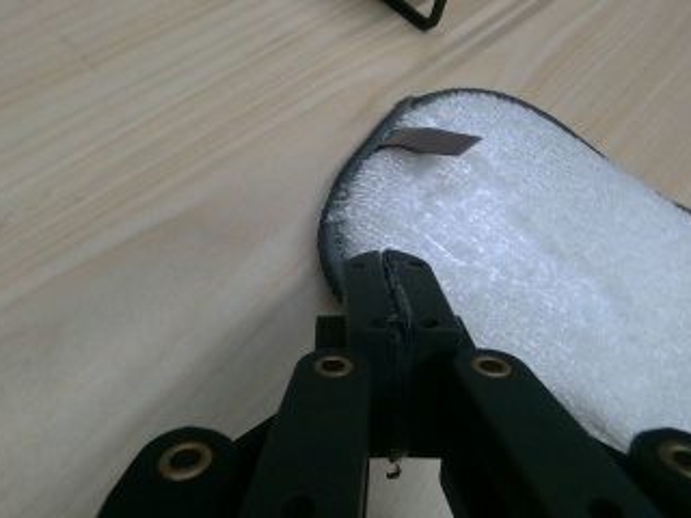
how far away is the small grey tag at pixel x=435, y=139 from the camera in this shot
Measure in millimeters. 147 millimeters
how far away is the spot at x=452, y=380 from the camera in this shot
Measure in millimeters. 71 millimeters
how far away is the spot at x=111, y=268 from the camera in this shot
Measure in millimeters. 123 millimeters
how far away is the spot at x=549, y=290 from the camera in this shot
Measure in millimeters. 135 millimeters
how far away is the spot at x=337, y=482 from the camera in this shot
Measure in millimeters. 50 millimeters
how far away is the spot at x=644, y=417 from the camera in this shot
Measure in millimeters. 123 millimeters
